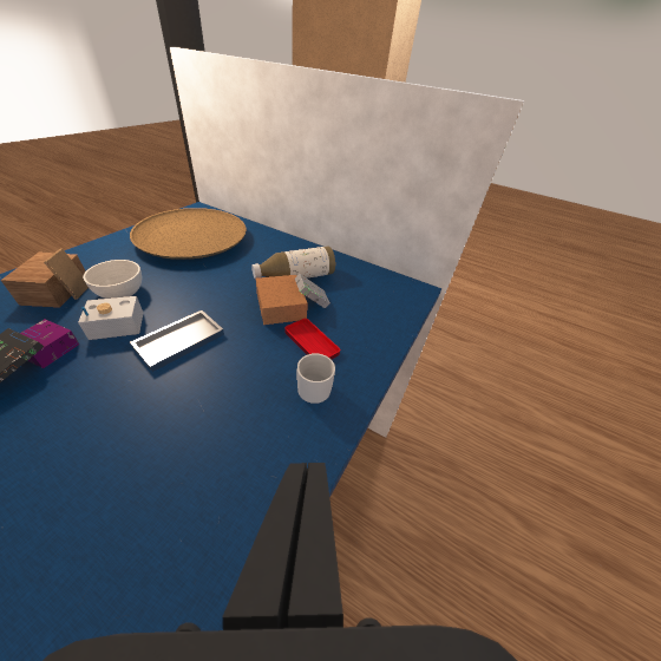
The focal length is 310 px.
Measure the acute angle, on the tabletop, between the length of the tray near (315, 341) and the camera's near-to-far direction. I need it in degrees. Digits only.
44

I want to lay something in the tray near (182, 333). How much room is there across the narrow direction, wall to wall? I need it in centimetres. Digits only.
6.2

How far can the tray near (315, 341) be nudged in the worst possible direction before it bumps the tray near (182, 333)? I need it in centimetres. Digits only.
11.0

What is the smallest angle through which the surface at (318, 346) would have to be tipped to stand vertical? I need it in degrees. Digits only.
90

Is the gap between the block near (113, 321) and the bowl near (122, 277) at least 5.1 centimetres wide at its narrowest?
No

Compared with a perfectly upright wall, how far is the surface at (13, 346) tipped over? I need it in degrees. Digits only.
80

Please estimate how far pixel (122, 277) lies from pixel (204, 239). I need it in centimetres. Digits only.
23.2

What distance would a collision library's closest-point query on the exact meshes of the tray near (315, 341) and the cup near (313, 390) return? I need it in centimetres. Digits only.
2.4

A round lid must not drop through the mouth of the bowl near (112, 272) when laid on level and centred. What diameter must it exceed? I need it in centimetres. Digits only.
8.9

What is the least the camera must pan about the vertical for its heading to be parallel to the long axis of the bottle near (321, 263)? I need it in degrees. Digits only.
62

